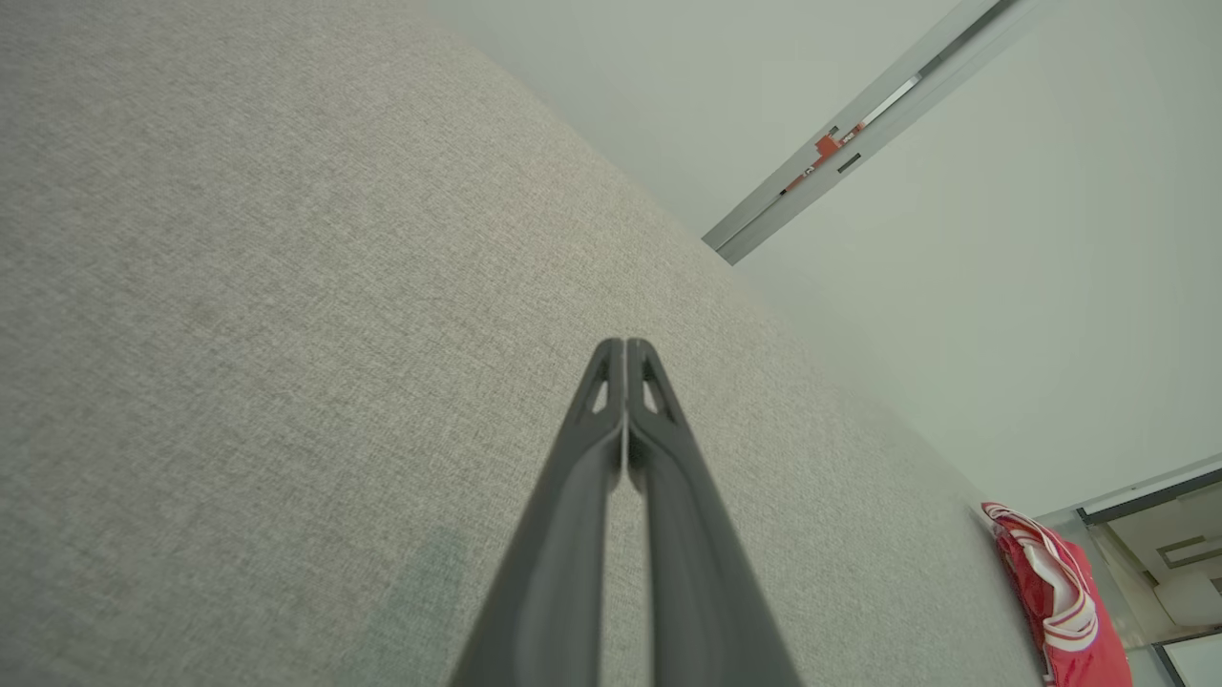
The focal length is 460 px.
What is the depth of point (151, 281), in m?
0.137
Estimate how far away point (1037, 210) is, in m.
0.631
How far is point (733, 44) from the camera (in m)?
0.587
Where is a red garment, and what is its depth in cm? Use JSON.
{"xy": [1075, 635], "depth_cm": 37.7}
